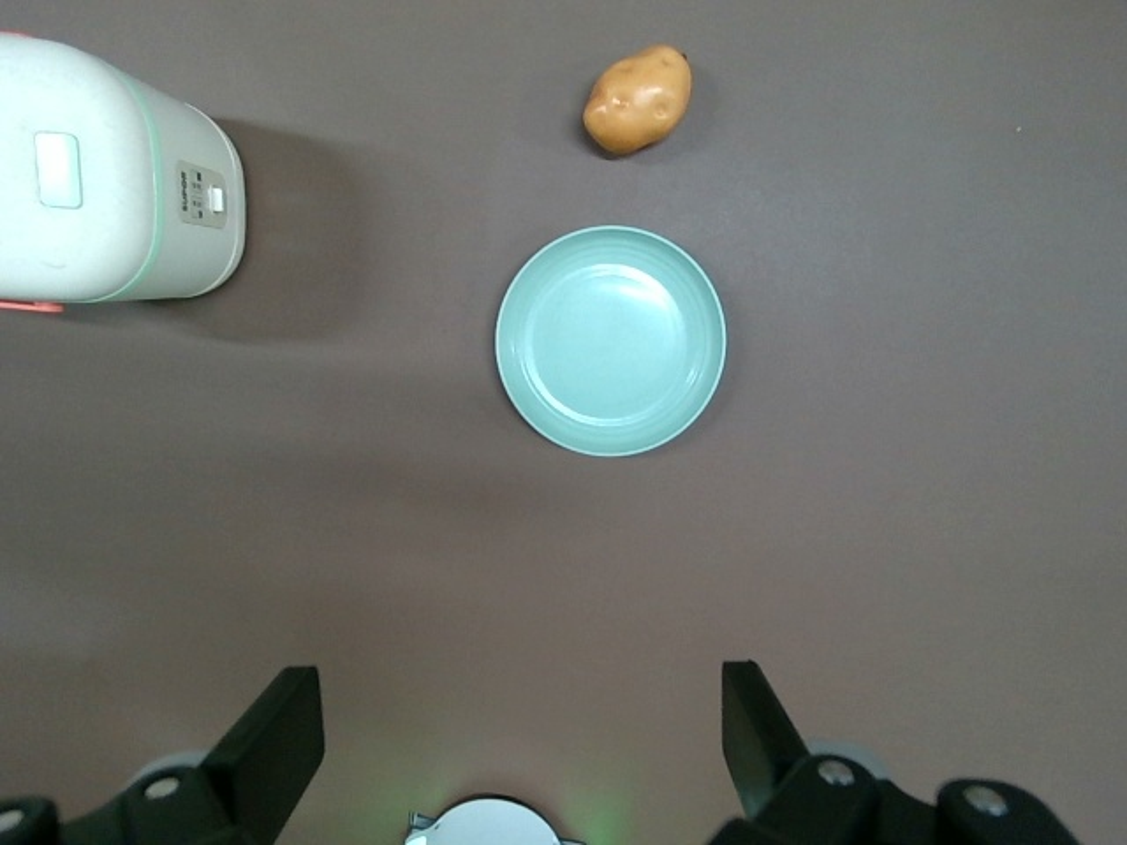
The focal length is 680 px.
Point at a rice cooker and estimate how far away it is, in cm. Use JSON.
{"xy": [106, 175], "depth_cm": 42.3}
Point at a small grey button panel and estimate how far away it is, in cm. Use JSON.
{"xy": [210, 196], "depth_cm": 51.7}
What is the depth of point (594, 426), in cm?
61.0
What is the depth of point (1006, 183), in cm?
56.8
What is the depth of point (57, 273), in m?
0.439
